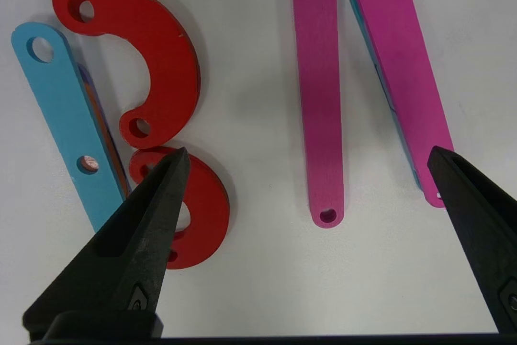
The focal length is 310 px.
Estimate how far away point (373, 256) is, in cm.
18.9
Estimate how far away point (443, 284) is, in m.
0.201
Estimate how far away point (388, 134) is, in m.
0.159
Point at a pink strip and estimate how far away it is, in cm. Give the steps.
Location: (322, 110)
Opposite edges: (302, 114), (341, 113)
Apparent size = sqrt((341 - 302)**2 + (114 - 113)**2) = 39 px
True size ~ 1.9 cm
Distance from the camera = focal length * true size / apparent size = 310 * 1.9 / 39 = 15.1 cm
